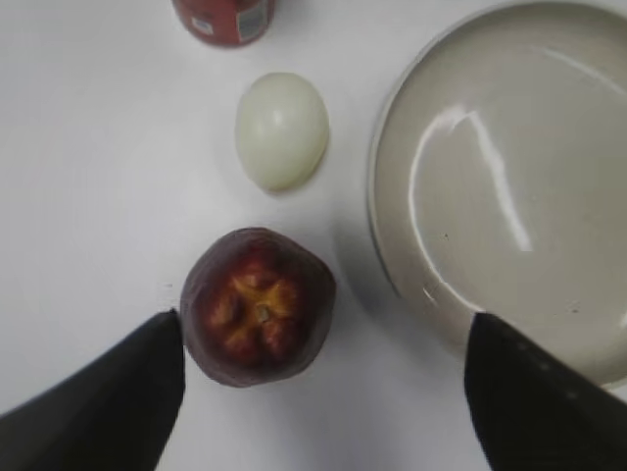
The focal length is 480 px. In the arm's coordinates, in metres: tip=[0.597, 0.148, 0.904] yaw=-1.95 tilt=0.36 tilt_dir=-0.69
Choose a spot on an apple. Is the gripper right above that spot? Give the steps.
Apple: pixel (258, 307)
Where the gripper would land: (307, 312)
Error right in the image ≈ -0.017 m
Error up in the image ≈ 0.003 m
Image right, in the arm's axes = (cos(yaw), sin(yaw)) = (cos(-1.95), sin(-1.95)) = (-0.370, -0.929)
Image up, in the arm's axes = (-sin(yaw), cos(yaw)) = (0.929, -0.370)
Move = error right × image right + error up × image up = -0.017 × (-0.370, -0.929) + 0.003 × (0.929, -0.370) = (0.009, 0.015) m
Goal = tip + move = (0.597, 0.148) + (0.009, 0.015) = (0.606, 0.163) m
Length of the move = √(0.009² + 0.015²) = 0.017 m
Lined up (within 0.02 m)? 0.017 < 0.02, so yes
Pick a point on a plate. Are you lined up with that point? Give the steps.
Plate: pixel (509, 187)
Where the gripper would land: (307, 312)
Error right in the image ≈ 0.109 m
Error up in the image ≈ 0.049 m
Image right, in the arm's axes = (cos(yaw), sin(yaw)) = (cos(-1.95), sin(-1.95)) = (-0.370, -0.929)
Image up, in the arm's axes = (-sin(yaw), cos(yaw)) = (0.929, -0.370)
Move = error right × image right + error up × image up = 0.109 × (-0.370, -0.929) + 0.049 × (0.929, -0.370) = (0.005, -0.119) m
Goal = tip + move = (0.597, 0.148) + (0.005, -0.119) = (0.602, 0.029) m
Length of the move = √(0.005² + (-0.119)²) = 0.119 m
Lined up (within 0.02 m)? 0.119 ≥ 0.02, so no
